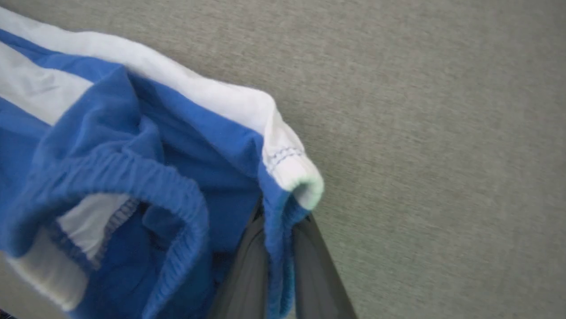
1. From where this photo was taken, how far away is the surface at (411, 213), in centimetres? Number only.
12.9
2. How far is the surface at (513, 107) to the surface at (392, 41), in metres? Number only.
0.088
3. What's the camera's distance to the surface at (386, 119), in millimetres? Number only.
132
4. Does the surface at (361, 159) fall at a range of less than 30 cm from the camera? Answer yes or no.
yes
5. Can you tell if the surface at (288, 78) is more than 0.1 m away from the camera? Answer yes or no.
yes
